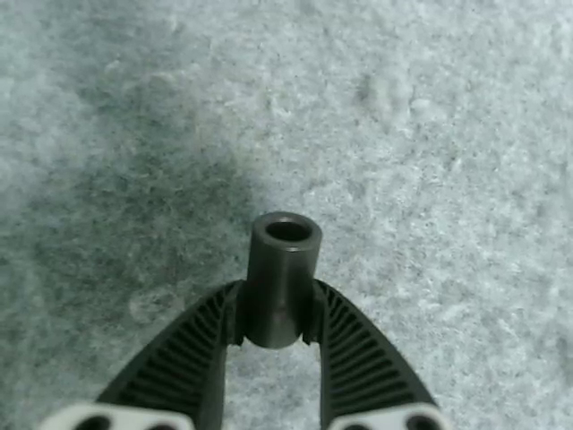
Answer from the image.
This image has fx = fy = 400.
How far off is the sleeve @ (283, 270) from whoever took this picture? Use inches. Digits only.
4
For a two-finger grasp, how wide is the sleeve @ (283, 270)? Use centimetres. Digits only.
2
